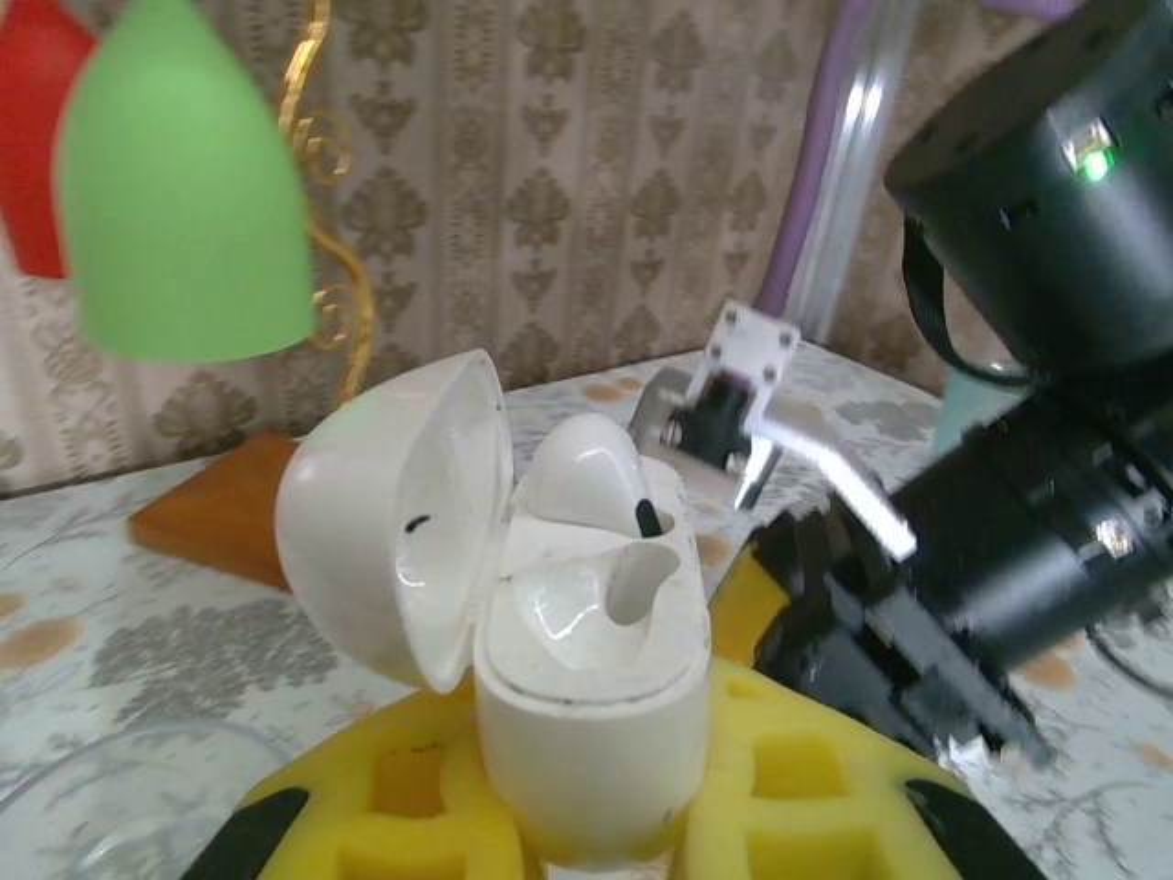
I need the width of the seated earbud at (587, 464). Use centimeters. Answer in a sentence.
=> The real width of the seated earbud at (587, 464) is roughly 1.3 centimeters.
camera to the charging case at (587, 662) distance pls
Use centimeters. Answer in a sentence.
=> Relative to the camera, the charging case at (587, 662) sits at a depth of 5.9 centimeters.
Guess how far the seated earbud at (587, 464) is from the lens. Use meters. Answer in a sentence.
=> The estimated depth of the seated earbud at (587, 464) from the camera is 0.077 meters.
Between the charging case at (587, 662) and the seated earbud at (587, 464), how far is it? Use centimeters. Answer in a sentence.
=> Going straight from the seated earbud at (587, 464) to the charging case at (587, 662) covers 2.4 centimeters.
